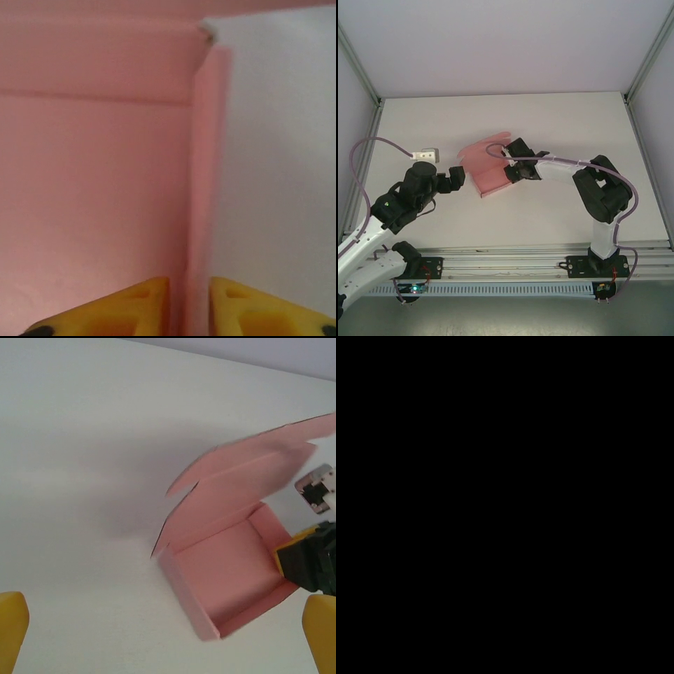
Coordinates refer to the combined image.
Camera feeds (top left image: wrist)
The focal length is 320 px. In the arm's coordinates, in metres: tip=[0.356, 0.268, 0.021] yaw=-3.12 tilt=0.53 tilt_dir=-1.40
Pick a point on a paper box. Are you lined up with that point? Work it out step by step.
Paper box: pixel (56, 184)
Where the gripper would land: (194, 279)
Offset right in the picture ≈ -0.047 m
Offset up in the picture ≈ 0.031 m
Picture right, in the arm's axes = (cos(yaw), sin(yaw)) = (cos(-3.12), sin(-3.12)) = (-1.000, -0.022)
Picture up, in the arm's axes = (-sin(yaw), cos(yaw)) = (0.022, -1.000)
Move = offset right × picture right + offset up × picture up = -0.047 × (-1.000, -0.022) + 0.031 × (0.022, -1.000) = (0.048, -0.030) m
New position = tip + move = (0.356, 0.268) + (0.048, -0.030) = (0.404, 0.238) m
Length of the move = √(0.048² + (-0.030)²) = 0.057 m
Lined up (within 0.02 m)? 0.057 ≥ 0.02, so no
